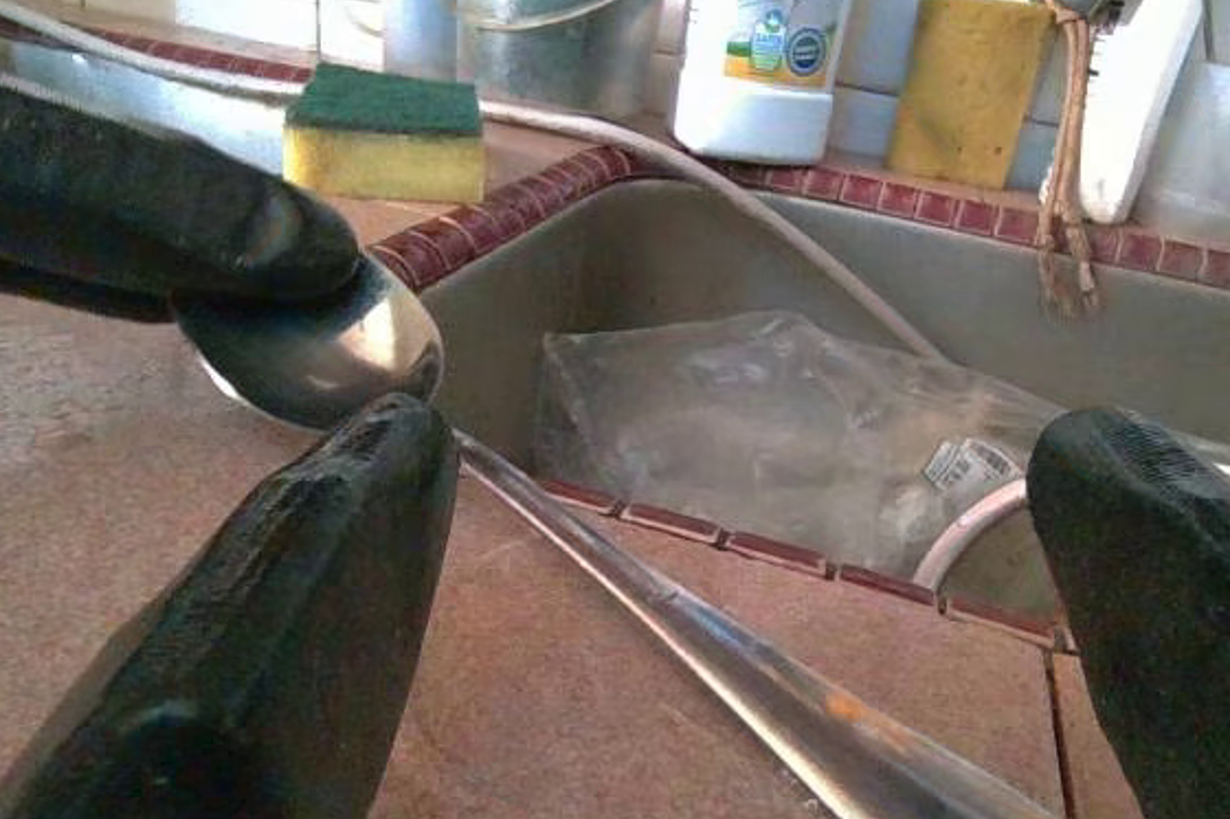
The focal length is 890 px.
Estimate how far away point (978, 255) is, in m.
0.433
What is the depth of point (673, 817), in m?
0.105
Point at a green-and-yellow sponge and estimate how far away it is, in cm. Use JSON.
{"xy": [367, 135], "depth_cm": 30.0}
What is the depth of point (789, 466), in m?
0.394
